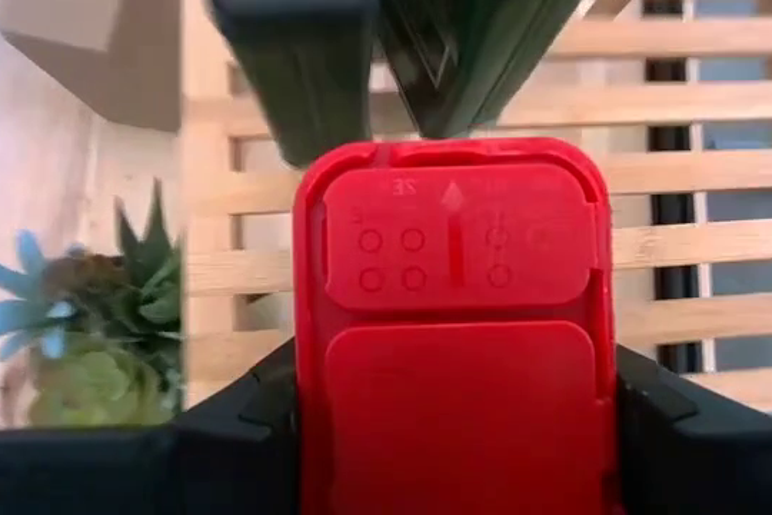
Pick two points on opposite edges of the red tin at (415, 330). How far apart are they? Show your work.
True size ≈ 4.7 cm
Edges: (296, 334), (613, 324)
Size in the image = √((613 − 296)² + (334 − 324)²) = 317 px
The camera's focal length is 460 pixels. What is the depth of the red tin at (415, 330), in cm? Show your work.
Depth = focal length × true size ÷ size in the image = 460 × 4.7 ÷ 317 = 6.8 cm
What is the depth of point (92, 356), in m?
0.228
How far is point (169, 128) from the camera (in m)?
0.318
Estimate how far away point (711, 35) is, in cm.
17.8
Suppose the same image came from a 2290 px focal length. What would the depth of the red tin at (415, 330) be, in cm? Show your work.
Depth = focal length × true size ÷ size in the image = 2290 × 4.7 ÷ 317 = 34.0 cm
